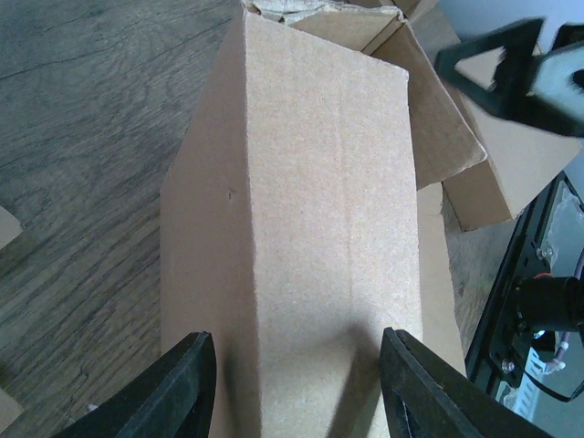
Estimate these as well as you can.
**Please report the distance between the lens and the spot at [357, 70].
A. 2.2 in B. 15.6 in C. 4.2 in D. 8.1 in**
C.

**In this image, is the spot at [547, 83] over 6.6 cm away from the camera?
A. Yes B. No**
A.

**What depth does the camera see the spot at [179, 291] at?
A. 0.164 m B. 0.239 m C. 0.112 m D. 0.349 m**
A.

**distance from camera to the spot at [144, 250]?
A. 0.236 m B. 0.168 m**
A.

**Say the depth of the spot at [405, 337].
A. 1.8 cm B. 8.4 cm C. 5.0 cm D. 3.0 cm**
B.

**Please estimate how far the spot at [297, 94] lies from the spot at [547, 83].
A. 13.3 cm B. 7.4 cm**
A.

